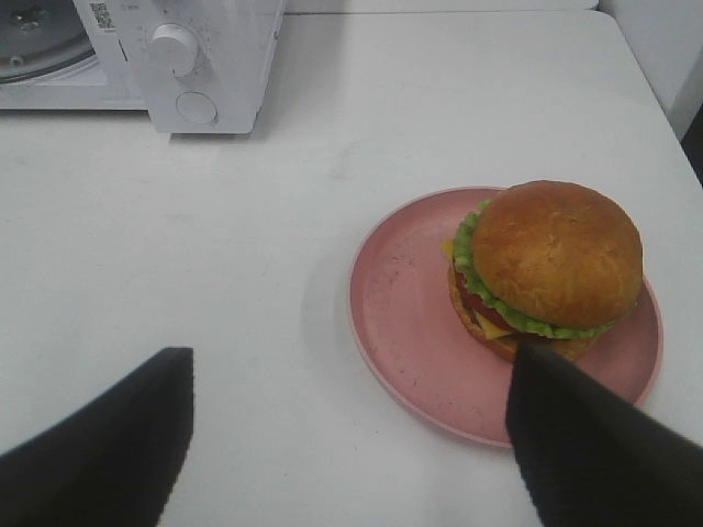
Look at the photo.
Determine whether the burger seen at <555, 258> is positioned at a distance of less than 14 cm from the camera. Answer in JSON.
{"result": false}
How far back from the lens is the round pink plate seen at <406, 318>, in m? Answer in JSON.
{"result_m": 0.392}
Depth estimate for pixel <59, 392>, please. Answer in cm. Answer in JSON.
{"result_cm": 37.7}
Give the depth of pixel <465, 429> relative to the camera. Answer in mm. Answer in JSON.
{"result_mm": 341}
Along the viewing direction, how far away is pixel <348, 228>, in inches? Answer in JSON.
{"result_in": 18.0}
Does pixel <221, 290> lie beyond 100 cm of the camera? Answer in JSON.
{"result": false}
